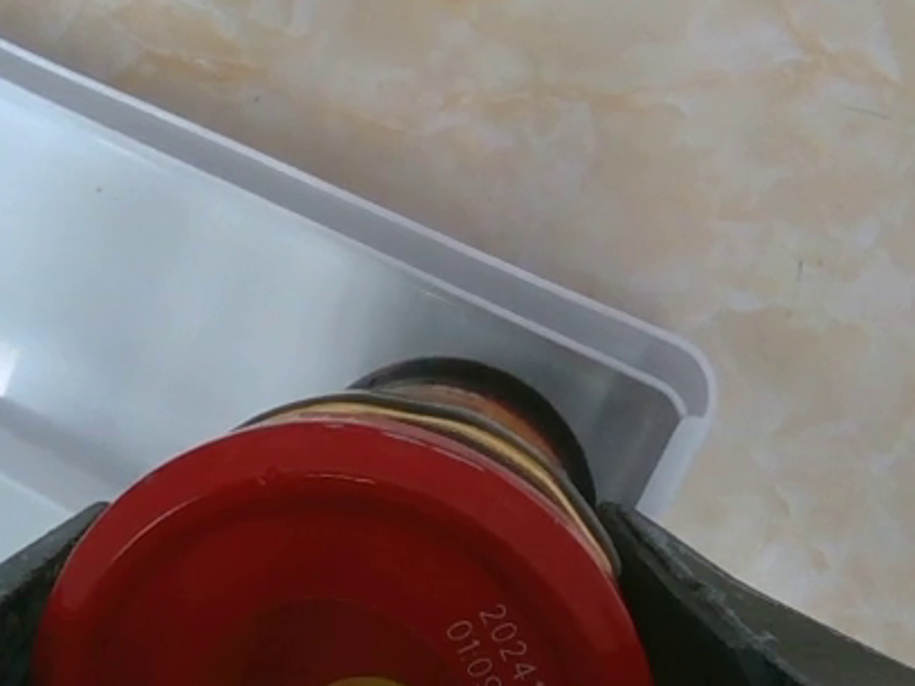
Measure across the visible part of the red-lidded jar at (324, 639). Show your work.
Actual size ~ 6.1 cm
Opposite edges: (39, 639), (635, 639)
Size in pixels = 635 - 39 = 596 px
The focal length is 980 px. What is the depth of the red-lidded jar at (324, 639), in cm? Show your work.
Depth = focal length * actual size / size in pixels = 980 * 6.1 / 596 = 10.0 cm
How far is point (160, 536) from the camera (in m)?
0.10
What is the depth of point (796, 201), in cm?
22.8
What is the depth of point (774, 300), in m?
0.23
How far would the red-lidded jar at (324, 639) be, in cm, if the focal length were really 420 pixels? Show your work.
Depth = focal length * actual size / size in pixels = 420 * 6.1 / 596 = 4.3 cm
